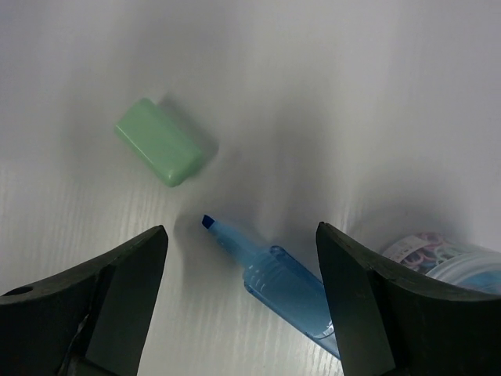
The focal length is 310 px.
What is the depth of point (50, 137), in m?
0.165
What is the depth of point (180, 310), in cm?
16.5
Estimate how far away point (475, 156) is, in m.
0.150
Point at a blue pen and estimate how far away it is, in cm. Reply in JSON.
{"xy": [275, 278], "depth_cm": 14.3}
